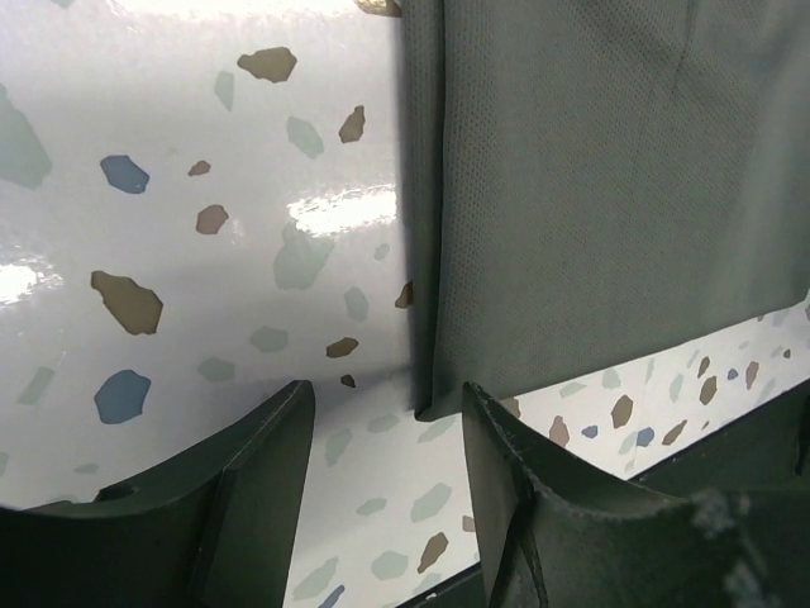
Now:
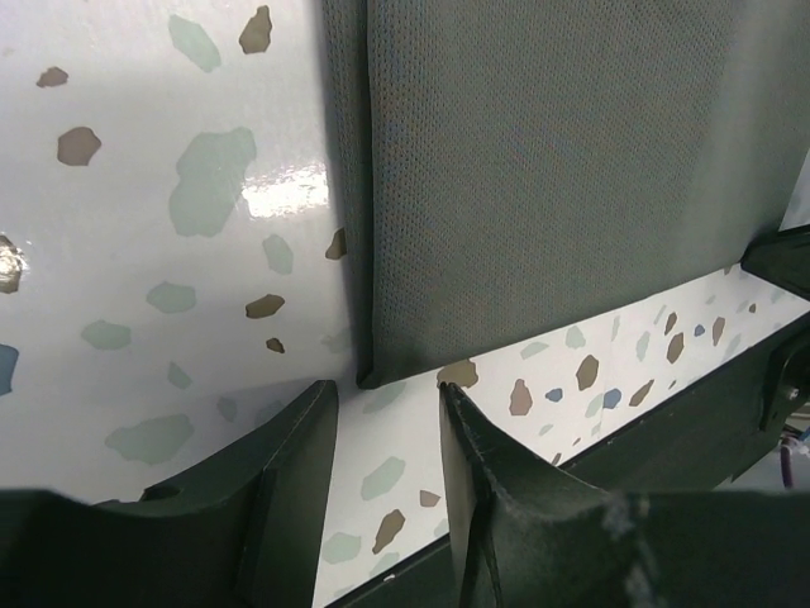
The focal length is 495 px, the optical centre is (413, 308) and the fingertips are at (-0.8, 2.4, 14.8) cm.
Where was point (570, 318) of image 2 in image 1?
[608, 362]
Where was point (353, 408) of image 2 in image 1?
[408, 438]
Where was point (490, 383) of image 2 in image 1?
[531, 418]
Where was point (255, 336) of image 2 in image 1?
[332, 372]
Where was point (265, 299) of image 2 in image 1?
[342, 341]
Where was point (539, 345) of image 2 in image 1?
[577, 385]
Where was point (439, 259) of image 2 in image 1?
[492, 308]
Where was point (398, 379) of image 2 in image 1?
[451, 413]
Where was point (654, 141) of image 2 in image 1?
[689, 205]
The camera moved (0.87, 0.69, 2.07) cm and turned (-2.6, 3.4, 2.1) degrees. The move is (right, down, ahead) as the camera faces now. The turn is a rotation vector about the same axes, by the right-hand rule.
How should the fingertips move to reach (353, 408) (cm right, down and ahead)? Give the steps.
Same point in image 1: (408, 438)
Lens distortion: small
Corrected for the turn = (408, 438) rotated by (2.6, -3.4, -2.1) degrees = (383, 415)
Parallax in x = 383 - 353 = 30 px
Pixels from centre = 383 - 413 = -30 px
Depth = (focal length * move right - pixels from centre * move ahead) / parallax = (495 * 0.87 - (-30) * 2.07) / 30 = (430.65 - (-62.1)) / 30 = 492.75 / 30 = 16.4 cm
Right of the camera = (x - centre x) * depth / focal length = (353 - 413) * 16.4 / 495 = -2.0 cm
Down from the camera = (y - centre y) * depth / focal length = (408 - 308) * 16.4 / 495 = 3.3 cm
Offset = (right, down, depth) - fingertips = (-2.0, 3.3, 16.4) - (-0.8, 2.4, 14.8) = (-1.2, 0.9, 1.6) cm
If I closed now, would that point be between the fingertips? maybe
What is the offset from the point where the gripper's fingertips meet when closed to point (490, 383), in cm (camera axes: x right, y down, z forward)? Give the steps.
Same point in image 1: (531, 418)
Lens distortion: small
Corrected for the turn = (531, 418) rotated by (2.6, -3.4, -2.1) degrees = (503, 390)
Parallax in x = 503 - 490 = 13 px
Pixels from centre = 503 - 413 = 90 px
Depth = (focal length * move right - pixels from centre * move ahead) / parallax = (495 * 0.87 - 90 * 2.07) / 13 = (430.65 - 186.3) / 13 = 244.35 / 13 = 18.8 cm
Right of the camera = (x - centre x) * depth / focal length = (490 - 413) * 18.8 / 495 = 2.9 cm
Down from the camera = (y - centre y) * depth / focal length = (383 - 308) * 18.8 / 495 = 2.8 cm
Offset = (right, down, depth) - fingertips = (2.9, 2.8, 18.8) - (-0.8, 2.4, 14.8) = (3.7, 0.4, 4.0) cm
If I closed now, would that point be between the fingertips? no
